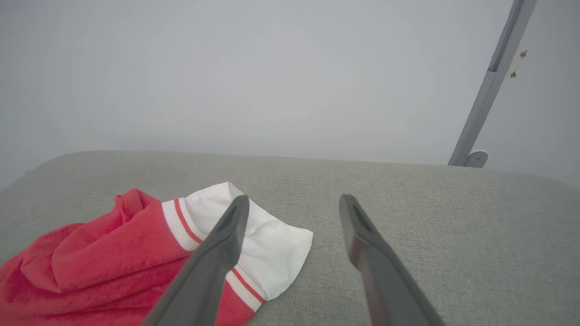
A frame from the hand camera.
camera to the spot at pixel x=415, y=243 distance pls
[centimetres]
24.9
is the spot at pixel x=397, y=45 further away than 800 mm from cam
no
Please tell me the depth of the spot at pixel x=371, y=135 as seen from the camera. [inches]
20.4
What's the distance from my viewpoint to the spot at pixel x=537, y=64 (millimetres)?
424
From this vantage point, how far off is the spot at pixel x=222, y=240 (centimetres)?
8.1
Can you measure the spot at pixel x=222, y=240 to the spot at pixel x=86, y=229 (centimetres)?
19.8
